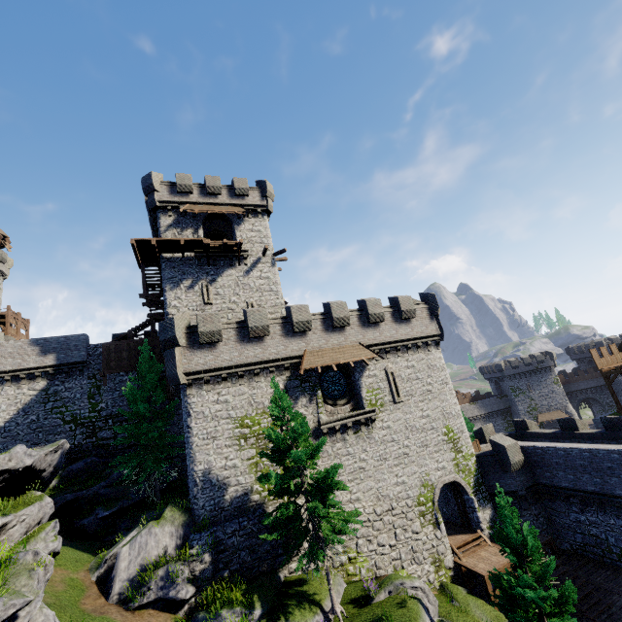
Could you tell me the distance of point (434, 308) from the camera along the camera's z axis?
25.8m

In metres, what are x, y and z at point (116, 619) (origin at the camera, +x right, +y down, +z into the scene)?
(-7.77, 12.30, 12.40)

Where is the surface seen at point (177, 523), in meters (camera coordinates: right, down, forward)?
(-6.92, 11.00, 16.11)

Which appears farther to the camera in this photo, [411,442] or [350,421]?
[411,442]

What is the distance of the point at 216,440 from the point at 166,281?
45.7 feet

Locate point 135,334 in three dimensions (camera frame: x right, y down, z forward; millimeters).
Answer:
(-17874, 2426, 31688)

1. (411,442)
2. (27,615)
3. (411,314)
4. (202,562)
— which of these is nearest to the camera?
(27,615)

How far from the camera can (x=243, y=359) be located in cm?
1944

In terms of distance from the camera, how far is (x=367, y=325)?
23.4m

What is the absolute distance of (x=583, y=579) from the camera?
17.3 metres

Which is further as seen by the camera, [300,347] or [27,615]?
[300,347]

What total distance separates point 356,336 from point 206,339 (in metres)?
10.4

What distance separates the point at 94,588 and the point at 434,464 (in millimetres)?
20339

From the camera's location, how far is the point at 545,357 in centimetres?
6444

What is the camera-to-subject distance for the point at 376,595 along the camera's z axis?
569 inches

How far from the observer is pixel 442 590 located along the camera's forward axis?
18.0 m

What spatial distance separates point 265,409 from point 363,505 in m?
8.44

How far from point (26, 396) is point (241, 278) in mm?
20280

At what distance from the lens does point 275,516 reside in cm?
1480

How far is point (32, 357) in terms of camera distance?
2658cm

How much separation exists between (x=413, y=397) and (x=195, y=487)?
50.9 ft

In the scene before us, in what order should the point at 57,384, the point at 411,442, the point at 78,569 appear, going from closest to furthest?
the point at 78,569 → the point at 411,442 → the point at 57,384

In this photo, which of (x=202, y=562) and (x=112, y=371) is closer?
(x=202, y=562)
